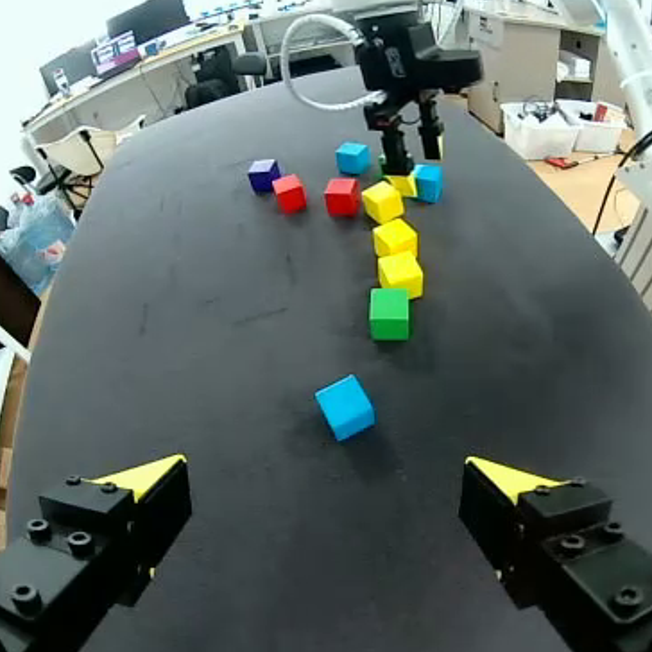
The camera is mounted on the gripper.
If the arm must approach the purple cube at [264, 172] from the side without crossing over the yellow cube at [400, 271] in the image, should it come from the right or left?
Left

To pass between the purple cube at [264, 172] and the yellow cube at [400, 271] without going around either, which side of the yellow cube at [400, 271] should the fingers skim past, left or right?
Left

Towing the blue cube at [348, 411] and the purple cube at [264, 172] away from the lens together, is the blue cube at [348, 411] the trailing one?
Yes

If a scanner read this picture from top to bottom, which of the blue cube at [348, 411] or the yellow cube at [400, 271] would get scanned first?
The yellow cube

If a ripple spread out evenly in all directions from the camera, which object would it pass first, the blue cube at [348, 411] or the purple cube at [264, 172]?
The blue cube

